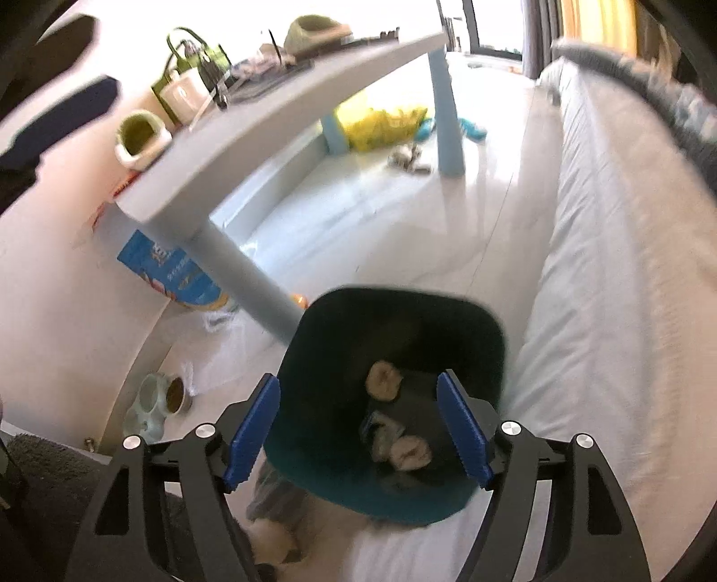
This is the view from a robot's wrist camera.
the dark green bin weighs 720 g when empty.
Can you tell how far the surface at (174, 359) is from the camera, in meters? Seen from the camera, the surface at (174, 359) lies at a depth of 0.705 metres.
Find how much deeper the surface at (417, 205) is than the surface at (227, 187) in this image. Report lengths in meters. Subtracting the depth of the surface at (227, 187) from that of the surface at (417, 205) gives 0.488 metres.
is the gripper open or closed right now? it's open
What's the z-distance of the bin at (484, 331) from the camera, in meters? The camera's distance to the bin at (484, 331) comes out to 0.261 metres.
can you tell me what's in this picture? a gripper with blue finger pads is held over a dark green bin with some crumpled bits in it, between a cluttered white table and a bed or sofa with pale covers.
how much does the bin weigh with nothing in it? it weighs 720 g when empty.
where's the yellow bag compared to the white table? the yellow bag is on the floor under the far end of the table.
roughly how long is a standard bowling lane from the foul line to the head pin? it's about 18 metres, or 60 feet.
